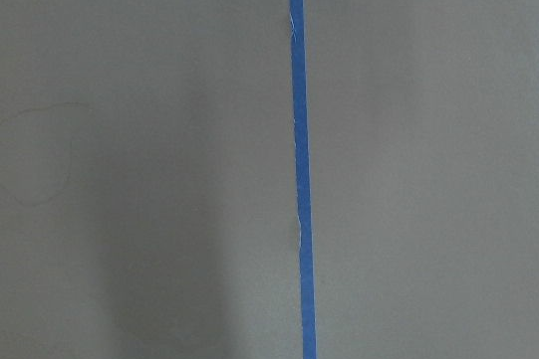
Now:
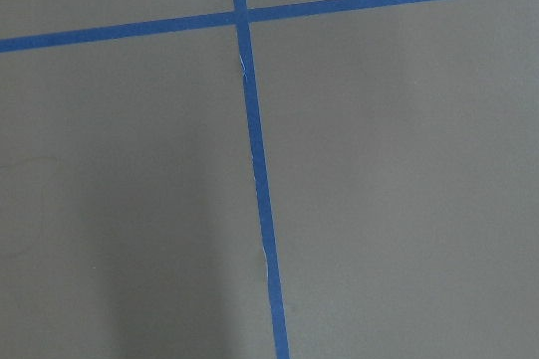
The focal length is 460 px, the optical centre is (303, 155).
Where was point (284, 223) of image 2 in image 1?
[321, 192]
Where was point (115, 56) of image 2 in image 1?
[158, 2]
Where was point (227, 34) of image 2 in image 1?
out of view
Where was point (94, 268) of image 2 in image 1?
[120, 222]
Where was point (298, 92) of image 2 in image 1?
[347, 58]
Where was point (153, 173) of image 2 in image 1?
[190, 129]
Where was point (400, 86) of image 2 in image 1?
[453, 60]
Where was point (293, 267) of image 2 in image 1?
[326, 237]
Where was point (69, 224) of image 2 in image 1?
[97, 175]
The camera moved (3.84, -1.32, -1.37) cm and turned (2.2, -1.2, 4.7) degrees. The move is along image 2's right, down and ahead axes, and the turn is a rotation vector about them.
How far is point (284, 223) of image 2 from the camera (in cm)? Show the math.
In image 1: (321, 192)
Lens distortion: small
With the camera's turn undone = (321, 192) rotated by (-2.2, 1.2, -4.7) degrees = (334, 208)
Disparity in x = 334 - 284 = 50 px
Pixels from centre = 334 - 303 = 31 px
Depth = (focal length · move right - pixels from centre · move ahead) / disparity = (460 · 3.84 - 31 · (-1.37)) / 50 = (1766.4 - (-42.47)) / 50 = 1808.87 / 50 = 36.2 cm
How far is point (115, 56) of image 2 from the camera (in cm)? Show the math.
In image 1: (158, 2)
Lens distortion: small
With the camera's turn undone = (158, 2) rotated by (-2.2, 1.2, -4.7) degrees = (159, 34)
Disparity in x = 159 - 115 = 44 px
Pixels from centre = 159 - 303 = -144 px
Depth = (focal length · move right - pixels from centre · move ahead) / disparity = (460 · 3.84 - (-144) · (-1.37)) / 44 = (1766.4 - 197.28) / 44 = 1569.12 / 44 = 35.7 cm
